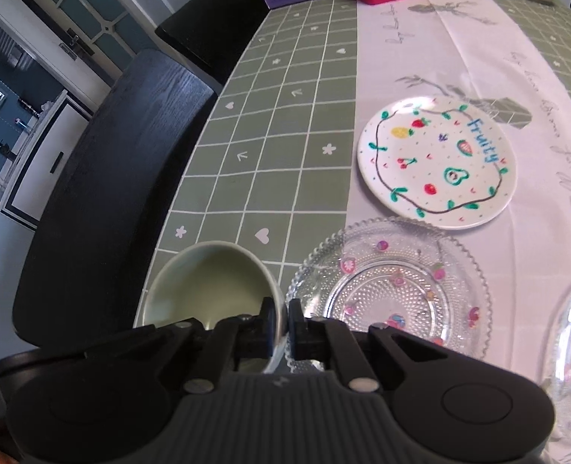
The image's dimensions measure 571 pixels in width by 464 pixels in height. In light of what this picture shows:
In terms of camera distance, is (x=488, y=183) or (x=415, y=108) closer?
(x=488, y=183)

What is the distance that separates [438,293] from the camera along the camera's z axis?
175mm

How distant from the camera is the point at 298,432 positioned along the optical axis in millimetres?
42

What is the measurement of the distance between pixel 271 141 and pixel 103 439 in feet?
0.988

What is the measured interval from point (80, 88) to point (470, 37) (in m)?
1.799

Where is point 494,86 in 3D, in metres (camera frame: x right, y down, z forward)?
(0.240, -0.168, 0.223)

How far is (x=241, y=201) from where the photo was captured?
0.278 metres

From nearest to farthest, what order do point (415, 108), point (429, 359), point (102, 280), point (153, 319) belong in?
point (429, 359) < point (153, 319) < point (415, 108) < point (102, 280)

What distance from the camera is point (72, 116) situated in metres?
1.201

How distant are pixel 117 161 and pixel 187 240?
150 millimetres

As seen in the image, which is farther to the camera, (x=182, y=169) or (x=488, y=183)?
(x=182, y=169)

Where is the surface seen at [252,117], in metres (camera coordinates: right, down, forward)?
(-0.041, -0.143, 0.330)

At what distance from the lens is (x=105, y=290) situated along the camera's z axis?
0.862ft

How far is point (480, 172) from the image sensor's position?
194mm

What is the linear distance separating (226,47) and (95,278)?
450mm

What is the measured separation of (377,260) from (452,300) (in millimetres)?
65

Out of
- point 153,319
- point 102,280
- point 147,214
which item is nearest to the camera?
point 153,319

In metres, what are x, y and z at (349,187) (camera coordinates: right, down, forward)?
(0.056, -0.039, 0.240)

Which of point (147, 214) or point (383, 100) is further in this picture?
point (147, 214)

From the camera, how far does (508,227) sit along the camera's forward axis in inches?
6.77

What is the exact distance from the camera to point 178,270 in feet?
0.536

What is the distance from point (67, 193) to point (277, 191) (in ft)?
0.808

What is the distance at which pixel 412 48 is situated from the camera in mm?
289
